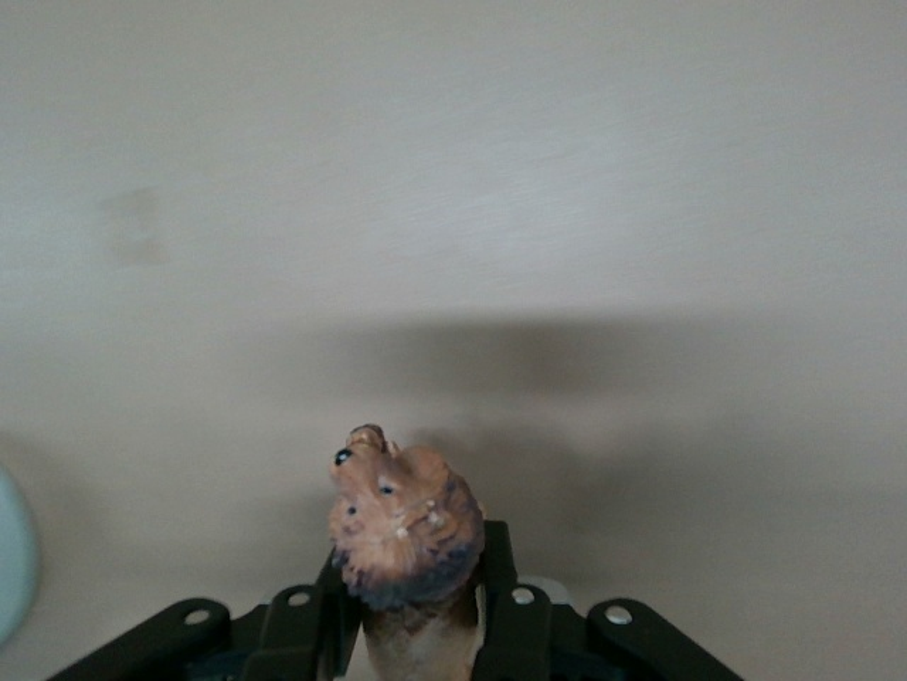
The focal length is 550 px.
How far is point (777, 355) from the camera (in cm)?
18.9
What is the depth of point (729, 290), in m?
0.187
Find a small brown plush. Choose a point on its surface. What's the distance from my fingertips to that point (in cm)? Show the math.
Where the fingertips would meet: at (423, 554), depth: about 16.4 cm
Small brown plush: at (407, 531), depth: about 11.0 cm
Ahead = object depth - fingertip depth = 11.0 - 16.4 = -5.4 cm
Right of the fingertips: about 0.0 cm
Down from the fingertips: about -2.5 cm
Straight-line distance = sqrt(ahead^2 + right^2 + down^2) = sqrt((-5.4)^2 + 0.0^2 + (-2.5)^2) = 6.0 cm
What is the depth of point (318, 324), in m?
0.206
